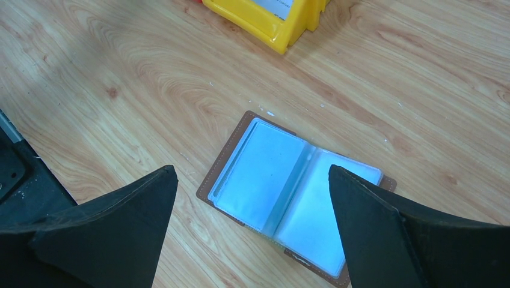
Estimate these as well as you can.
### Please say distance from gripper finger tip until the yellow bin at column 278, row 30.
approximately 16.6 cm

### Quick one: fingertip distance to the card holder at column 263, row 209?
approximately 9.7 cm

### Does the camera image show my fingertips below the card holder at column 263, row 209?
no

